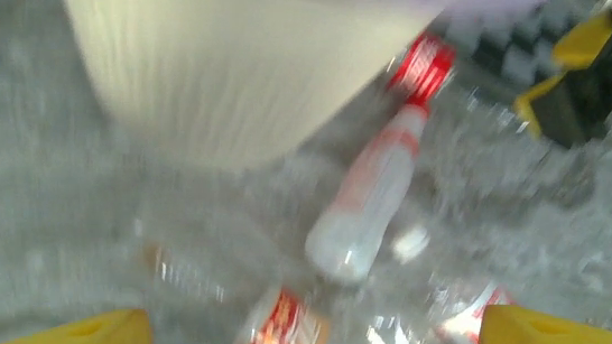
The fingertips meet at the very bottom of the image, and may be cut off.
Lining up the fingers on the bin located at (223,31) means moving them four centimetres left and four centimetres up.
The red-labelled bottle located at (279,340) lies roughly twenty-one centimetres from the fingertips.
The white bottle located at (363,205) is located twenty-six centimetres from the end effector's fingertips.
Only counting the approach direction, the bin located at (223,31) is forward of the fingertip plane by thirteen centimetres.
